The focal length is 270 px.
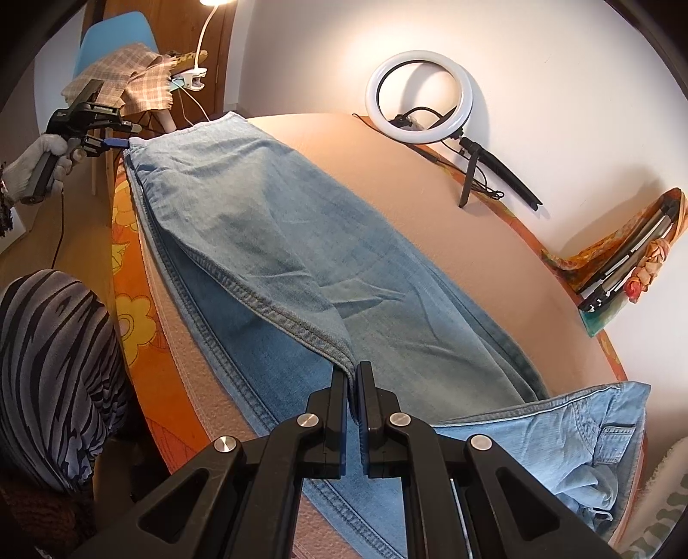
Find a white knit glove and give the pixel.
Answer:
[26,162]

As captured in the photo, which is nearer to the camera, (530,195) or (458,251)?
(458,251)

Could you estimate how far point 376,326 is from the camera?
0.704 feet

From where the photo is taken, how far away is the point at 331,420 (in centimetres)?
8.1

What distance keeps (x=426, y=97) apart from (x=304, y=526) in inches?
28.62

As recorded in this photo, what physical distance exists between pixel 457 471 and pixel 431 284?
0.202 meters

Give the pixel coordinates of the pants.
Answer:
[301, 266]

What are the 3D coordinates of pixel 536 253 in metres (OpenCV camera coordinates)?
(0.347, -0.086, 0.387)

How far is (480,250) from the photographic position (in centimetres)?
33.2

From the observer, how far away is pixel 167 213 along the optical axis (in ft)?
0.730

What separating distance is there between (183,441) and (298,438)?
0.423ft

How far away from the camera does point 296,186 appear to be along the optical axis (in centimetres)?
28.8

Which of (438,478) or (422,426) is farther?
(422,426)

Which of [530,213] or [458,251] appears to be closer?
[458,251]

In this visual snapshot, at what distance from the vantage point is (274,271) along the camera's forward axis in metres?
0.199

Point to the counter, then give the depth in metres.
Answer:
(450, 214), 0.363 metres

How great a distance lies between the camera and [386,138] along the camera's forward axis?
19.06 inches

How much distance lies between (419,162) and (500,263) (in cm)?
25.4

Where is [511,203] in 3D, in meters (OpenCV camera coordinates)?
(0.340, -0.201, 0.442)

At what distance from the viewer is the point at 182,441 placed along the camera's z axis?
136 mm
